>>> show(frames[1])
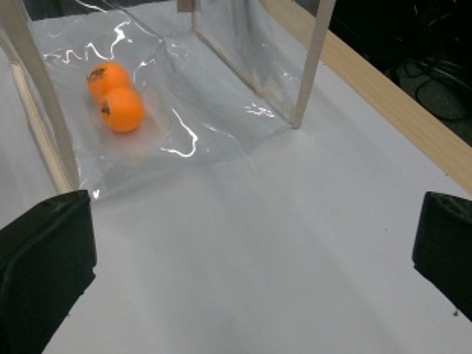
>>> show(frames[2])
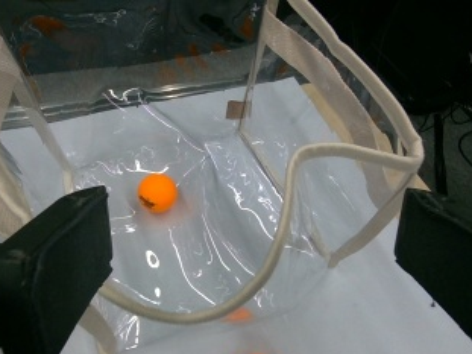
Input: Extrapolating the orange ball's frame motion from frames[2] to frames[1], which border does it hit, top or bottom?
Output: Top.
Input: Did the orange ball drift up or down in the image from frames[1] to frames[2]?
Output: Down.
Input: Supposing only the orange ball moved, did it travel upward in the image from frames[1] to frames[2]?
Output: No.
